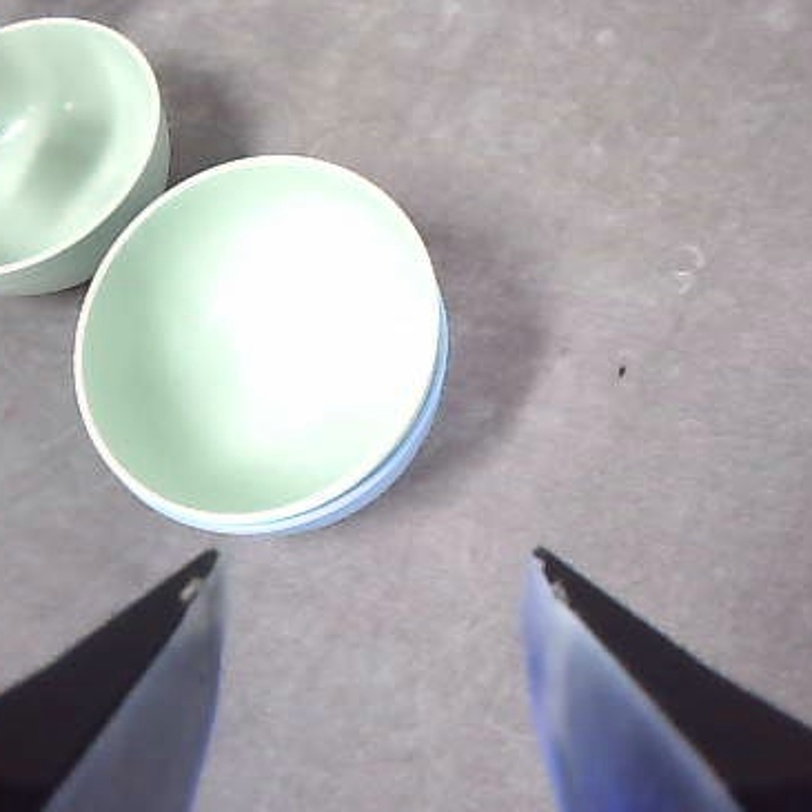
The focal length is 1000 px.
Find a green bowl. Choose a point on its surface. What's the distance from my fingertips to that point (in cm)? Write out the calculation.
Where the fingertips would meet: pixel (376, 575), depth ≈ 13.4 cm
Green bowl: pixel (258, 340), depth ≈ 40.8 cm
Ahead = object depth - fingertip depth = 40.8 - 13.4 = 27.4 cm
Right of the fingertips ≈ -4.8 cm
Down from the fingertips ≈ -4.3 cm
Straight-line distance = √(ahead² + right² + down²) = √(27.4² + (-4.8)² + (-4.3)²) = 28.1 cm
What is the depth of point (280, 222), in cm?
39.0
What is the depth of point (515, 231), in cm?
42.6
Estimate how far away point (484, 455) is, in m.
0.387
